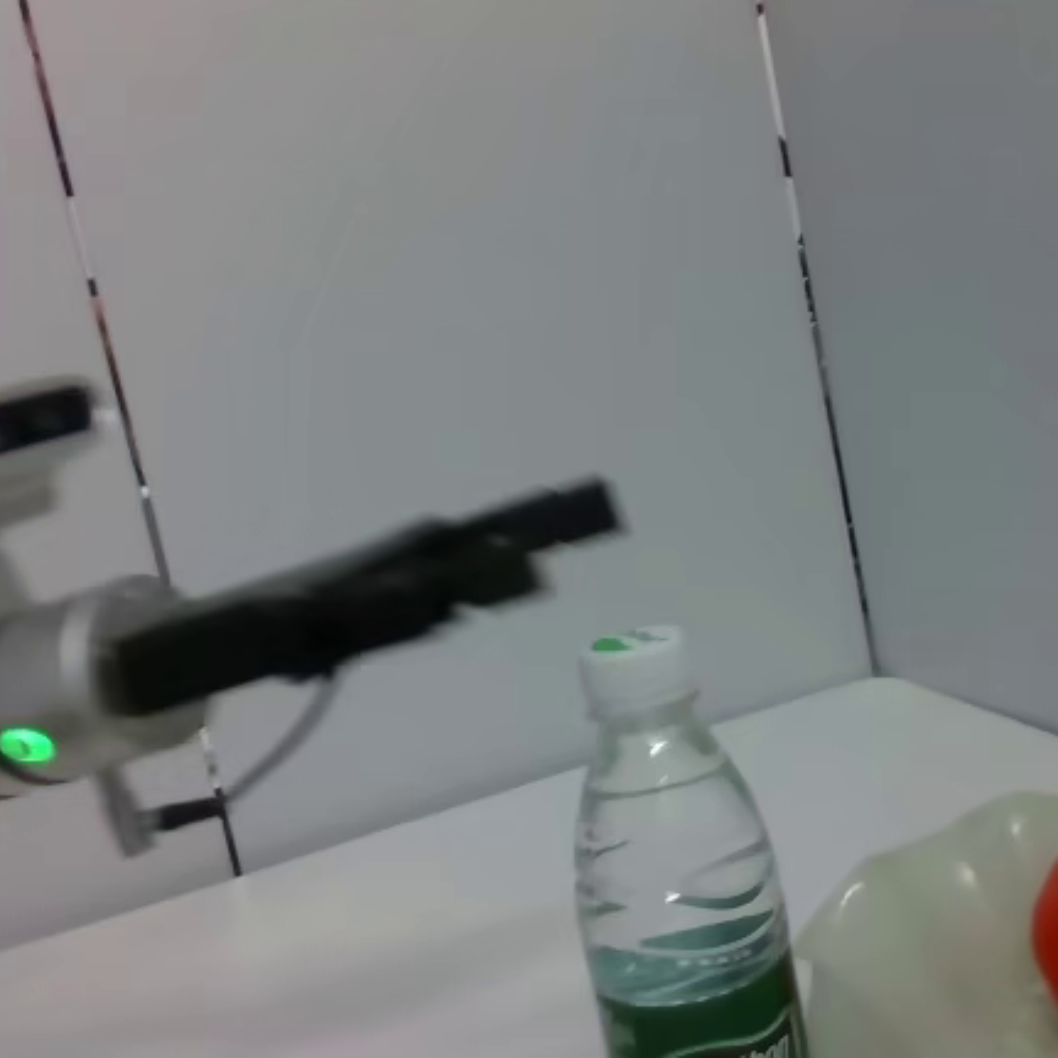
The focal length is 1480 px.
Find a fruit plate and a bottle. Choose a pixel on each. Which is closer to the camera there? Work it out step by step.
Fruit plate: pixel (916, 946), depth: about 52.7 cm
Bottle: pixel (683, 924), depth: about 41.5 cm
Compare the depths: 41.5 < 52.7
Closer to the camera: bottle
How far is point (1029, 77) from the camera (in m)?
0.69
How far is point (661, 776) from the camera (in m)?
0.42
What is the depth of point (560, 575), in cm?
89.3
